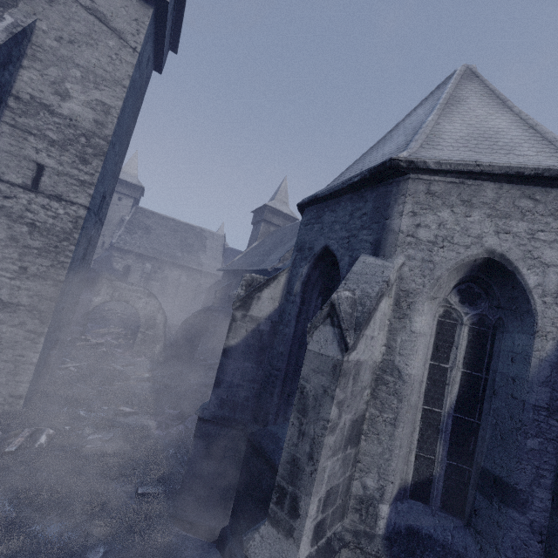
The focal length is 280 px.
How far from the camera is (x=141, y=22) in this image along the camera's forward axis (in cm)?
912

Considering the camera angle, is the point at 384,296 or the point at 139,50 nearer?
the point at 384,296

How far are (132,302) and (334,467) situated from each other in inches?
651

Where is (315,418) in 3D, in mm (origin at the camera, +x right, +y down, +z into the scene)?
(417, 1614, 3219)

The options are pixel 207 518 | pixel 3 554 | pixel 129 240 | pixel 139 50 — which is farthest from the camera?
pixel 129 240

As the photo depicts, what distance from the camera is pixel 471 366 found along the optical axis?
162 inches

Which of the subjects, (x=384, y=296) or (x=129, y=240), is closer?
(x=384, y=296)

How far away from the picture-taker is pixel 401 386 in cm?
386

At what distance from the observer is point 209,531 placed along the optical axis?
580 cm

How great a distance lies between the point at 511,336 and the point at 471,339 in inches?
18.6

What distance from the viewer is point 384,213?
446cm

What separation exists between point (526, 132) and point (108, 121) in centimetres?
1072

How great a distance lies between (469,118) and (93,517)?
10543 millimetres

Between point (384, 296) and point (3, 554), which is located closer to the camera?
point (384, 296)

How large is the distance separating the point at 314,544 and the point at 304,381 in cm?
182

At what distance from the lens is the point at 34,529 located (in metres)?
4.85

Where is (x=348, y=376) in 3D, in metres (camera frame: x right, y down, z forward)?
(0.83, 1.16, 3.33)

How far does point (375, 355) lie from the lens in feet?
12.6

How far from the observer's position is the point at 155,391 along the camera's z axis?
12.2m

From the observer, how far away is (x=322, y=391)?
3.24 m

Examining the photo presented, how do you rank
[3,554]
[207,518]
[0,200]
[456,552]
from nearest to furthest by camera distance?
[456,552], [3,554], [207,518], [0,200]

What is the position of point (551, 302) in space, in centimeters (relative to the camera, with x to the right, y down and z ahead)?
(350, 30, 358)

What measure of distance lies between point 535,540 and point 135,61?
45.9 ft
